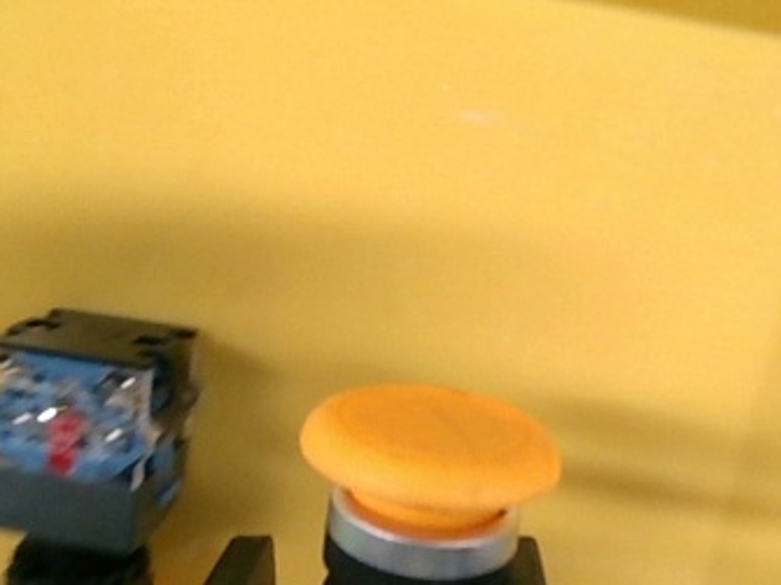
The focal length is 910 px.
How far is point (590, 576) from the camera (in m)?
0.203
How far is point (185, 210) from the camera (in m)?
0.190
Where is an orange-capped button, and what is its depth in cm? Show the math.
Pixel: (430, 446)
Edge pixels: (300, 453), (561, 469)
Apparent size = √((561 − 300)² + (469 − 453)²) = 261 px
Physical size ≈ 3.9 cm
Depth = focal length × physical size ÷ apparent size = 910 × 3.9 ÷ 261 = 13.6 cm
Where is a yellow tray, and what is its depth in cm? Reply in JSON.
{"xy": [765, 136], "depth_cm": 18.1}
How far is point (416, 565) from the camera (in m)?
0.128
